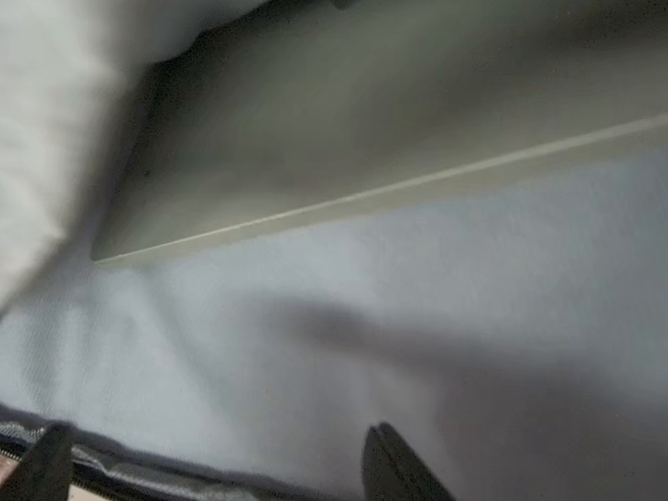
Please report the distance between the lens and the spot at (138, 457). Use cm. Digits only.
15.1
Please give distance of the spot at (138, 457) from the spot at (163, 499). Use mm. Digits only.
17
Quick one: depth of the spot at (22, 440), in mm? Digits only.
171
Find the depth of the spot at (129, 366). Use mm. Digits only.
162
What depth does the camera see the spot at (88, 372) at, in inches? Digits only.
6.7
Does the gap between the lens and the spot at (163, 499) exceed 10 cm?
yep
